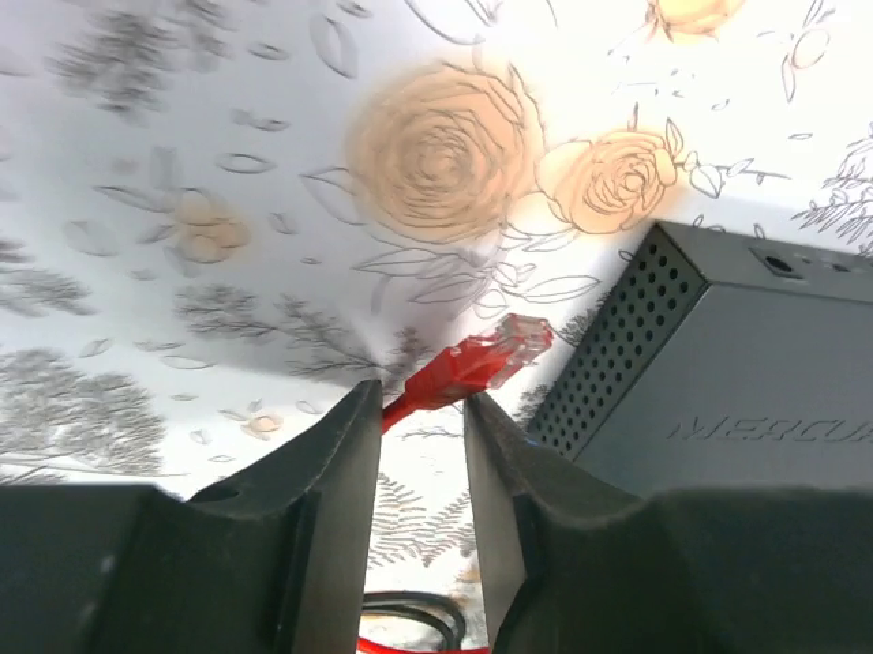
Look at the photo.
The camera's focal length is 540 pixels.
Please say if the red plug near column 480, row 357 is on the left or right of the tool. Right, that's it.
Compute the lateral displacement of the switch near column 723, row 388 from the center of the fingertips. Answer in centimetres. About 8.1 cm to the right, I think.
